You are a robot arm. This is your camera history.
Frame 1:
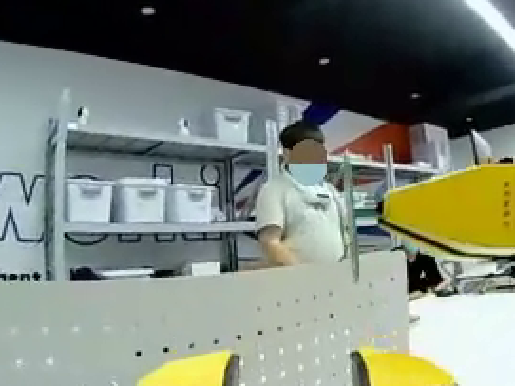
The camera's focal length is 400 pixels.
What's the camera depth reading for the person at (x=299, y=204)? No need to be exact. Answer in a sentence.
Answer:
I'd estimate 1.8 metres.
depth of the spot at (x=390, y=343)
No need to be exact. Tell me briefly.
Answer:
0.5 metres, roughly.
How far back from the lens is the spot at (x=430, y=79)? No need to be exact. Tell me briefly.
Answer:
Close to 3.8 metres.
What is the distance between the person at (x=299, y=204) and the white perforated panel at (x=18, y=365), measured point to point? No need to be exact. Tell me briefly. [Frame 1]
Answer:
About 1.6 metres, straight-line.
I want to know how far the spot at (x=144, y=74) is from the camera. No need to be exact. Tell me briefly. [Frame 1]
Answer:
Looks like 3.1 metres.
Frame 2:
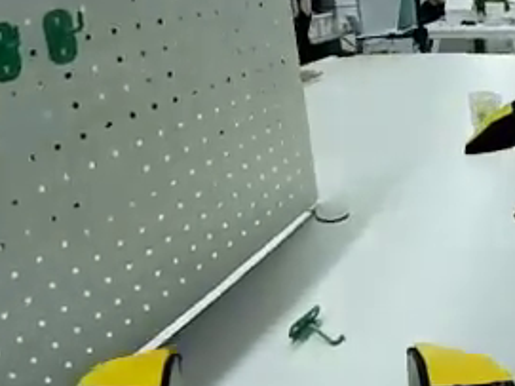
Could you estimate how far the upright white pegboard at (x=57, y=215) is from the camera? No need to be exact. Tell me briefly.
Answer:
Approximately 0.3 metres.
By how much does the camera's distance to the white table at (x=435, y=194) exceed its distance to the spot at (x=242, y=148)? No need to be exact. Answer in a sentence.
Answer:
The white table at (x=435, y=194) sits 0.1 metres further back.
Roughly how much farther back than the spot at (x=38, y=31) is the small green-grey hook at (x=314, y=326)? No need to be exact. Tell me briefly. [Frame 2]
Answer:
0.1 metres behind.
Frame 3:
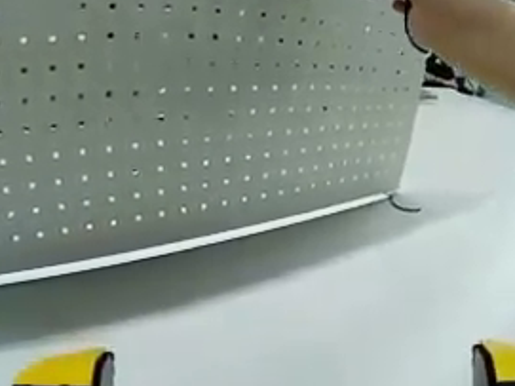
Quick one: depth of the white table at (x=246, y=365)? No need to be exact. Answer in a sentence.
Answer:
The camera is 0.3 metres from the white table at (x=246, y=365).
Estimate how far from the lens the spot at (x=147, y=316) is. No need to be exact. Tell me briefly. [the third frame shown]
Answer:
Somewhere near 0.3 metres.
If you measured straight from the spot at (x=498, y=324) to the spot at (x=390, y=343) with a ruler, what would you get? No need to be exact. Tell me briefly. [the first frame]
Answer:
Looks like 1.0 metres.
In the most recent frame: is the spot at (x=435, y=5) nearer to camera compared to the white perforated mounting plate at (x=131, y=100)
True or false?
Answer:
True.
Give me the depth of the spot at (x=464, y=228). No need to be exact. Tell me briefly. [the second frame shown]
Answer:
Estimated at 0.5 metres.
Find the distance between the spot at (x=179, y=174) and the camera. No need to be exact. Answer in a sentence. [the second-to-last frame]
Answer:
It's 0.4 metres away.
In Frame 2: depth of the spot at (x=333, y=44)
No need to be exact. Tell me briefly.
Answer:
Roughly 3.7 metres from the viewpoint.
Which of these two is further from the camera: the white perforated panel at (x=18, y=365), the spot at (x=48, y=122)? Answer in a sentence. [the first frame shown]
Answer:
The spot at (x=48, y=122) is the farther one.
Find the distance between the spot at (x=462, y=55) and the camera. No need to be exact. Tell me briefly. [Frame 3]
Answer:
About 0.2 metres from the camera.
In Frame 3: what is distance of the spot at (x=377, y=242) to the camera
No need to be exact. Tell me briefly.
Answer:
Depth: 0.5 metres.
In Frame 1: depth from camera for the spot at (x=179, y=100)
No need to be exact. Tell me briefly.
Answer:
Approximately 3.3 metres.
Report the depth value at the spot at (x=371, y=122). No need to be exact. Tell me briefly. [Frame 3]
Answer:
0.5 metres or so.
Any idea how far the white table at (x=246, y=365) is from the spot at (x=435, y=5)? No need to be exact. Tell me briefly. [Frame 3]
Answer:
~0.3 metres
